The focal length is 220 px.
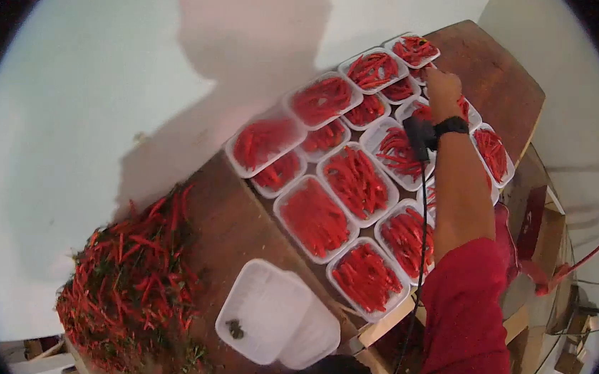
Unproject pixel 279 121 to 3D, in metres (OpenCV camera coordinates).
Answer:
(-0.034, -0.112, 0.362)

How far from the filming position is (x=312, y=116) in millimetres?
361

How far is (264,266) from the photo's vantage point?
245mm

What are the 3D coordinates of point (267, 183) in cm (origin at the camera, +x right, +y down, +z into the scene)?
(-5.5, -0.7, 37.0)

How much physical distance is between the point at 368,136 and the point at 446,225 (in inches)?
8.34

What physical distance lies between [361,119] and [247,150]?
0.678 ft

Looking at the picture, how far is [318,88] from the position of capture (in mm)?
367

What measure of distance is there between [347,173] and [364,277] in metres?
0.170

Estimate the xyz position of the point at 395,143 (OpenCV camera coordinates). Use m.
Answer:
(0.173, -0.081, 0.365)

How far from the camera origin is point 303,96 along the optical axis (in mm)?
365

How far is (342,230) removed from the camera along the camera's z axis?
33.5 centimetres

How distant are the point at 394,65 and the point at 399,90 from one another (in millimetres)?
61

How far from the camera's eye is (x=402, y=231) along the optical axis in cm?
31.9

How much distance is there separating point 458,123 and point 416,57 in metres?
0.238

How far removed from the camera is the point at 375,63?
37.2cm

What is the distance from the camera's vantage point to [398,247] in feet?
1.031

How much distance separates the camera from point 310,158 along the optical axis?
0.368 meters
